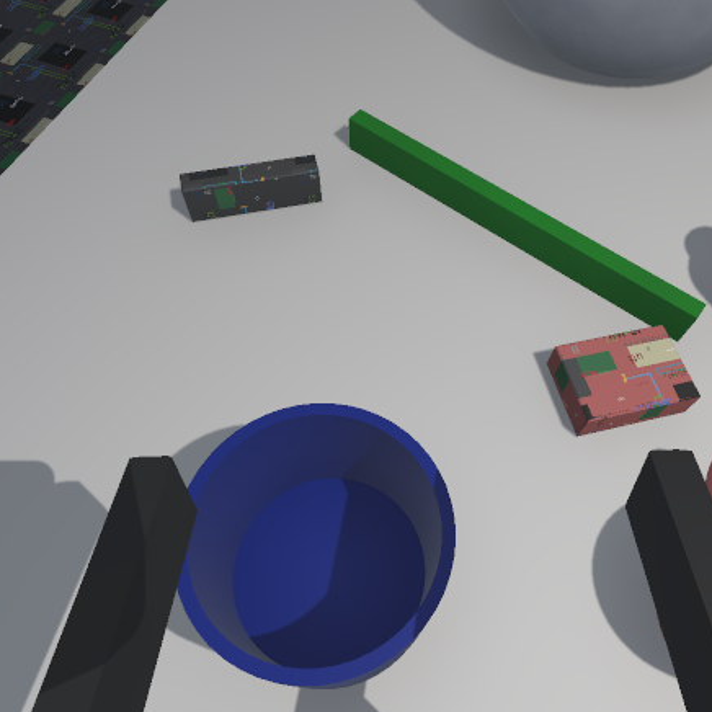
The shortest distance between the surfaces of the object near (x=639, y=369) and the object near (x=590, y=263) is 0.4 inches.
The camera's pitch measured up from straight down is 30°.
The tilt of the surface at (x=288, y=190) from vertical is 0°.
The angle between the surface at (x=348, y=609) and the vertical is 90°.
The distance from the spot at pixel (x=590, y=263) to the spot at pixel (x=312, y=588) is 8.5 inches.
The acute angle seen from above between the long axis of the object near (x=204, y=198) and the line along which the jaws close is 14°.
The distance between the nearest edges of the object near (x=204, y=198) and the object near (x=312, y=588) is 6.6 inches.
